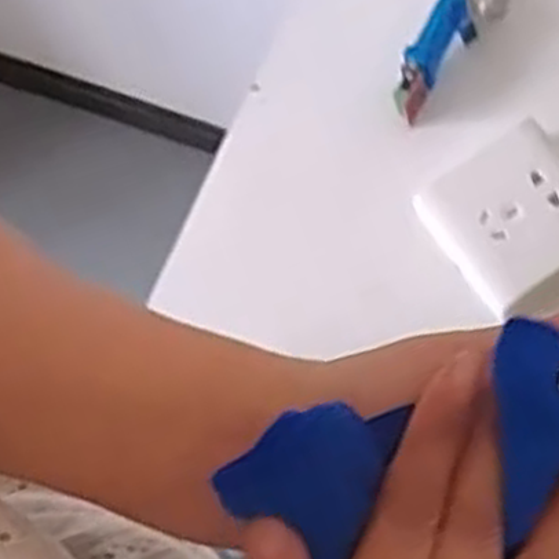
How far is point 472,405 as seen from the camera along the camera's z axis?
297mm

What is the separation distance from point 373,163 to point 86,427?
37.7 cm

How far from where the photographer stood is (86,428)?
1.083 ft

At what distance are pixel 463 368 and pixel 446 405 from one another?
12mm

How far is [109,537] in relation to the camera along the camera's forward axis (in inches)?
15.68

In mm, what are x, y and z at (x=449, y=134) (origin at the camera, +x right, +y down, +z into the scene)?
(107, -91, 659)

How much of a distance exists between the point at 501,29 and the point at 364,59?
9.2 cm

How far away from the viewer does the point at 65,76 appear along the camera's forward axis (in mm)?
1556

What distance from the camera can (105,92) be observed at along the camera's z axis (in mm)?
1577

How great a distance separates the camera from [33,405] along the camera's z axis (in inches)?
13.21

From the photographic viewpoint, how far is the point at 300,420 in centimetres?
29.4

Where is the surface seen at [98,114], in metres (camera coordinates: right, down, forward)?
(-0.257, -0.237, 1.605)

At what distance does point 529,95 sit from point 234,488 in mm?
439

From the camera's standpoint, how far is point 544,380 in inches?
11.60

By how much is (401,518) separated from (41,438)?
0.379ft

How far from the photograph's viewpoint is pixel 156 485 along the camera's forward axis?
0.325 meters

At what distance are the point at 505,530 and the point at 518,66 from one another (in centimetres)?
43.5

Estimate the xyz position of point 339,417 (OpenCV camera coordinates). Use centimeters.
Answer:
(1.7, 3.9, 29.4)
